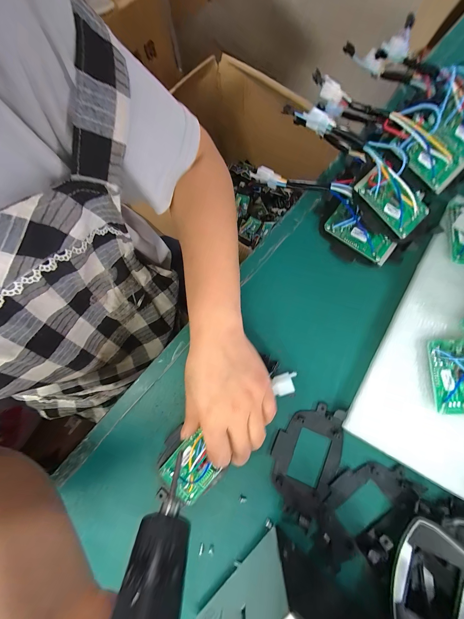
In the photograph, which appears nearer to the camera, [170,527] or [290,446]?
[170,527]

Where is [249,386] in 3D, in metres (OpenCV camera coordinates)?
(0.016, 0.072, 0.202)

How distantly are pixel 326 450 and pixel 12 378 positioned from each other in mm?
336

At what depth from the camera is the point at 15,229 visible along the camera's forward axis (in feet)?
0.536

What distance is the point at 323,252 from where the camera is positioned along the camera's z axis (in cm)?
27.0

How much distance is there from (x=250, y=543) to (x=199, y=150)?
421mm

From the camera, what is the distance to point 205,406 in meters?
0.195

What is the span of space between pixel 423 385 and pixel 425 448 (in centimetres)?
6.3

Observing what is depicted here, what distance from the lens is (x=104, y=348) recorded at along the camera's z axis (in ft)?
1.037

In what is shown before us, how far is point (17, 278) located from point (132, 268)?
0.428 ft

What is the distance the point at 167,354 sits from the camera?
0.850 ft

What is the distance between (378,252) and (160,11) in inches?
53.30

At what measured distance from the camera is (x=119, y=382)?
1.227 ft

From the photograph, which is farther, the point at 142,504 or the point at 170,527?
the point at 142,504

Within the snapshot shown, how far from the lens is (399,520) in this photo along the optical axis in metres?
0.221

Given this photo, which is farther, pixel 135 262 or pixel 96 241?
pixel 135 262

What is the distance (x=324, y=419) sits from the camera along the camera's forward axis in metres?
0.239

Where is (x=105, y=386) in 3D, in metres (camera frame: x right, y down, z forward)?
(-0.217, 0.132, 0.372)

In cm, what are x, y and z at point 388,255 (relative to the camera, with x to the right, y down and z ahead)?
(18.3, -6.3, 25.4)

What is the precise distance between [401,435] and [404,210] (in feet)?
0.810

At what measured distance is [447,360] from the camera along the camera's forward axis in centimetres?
22.6
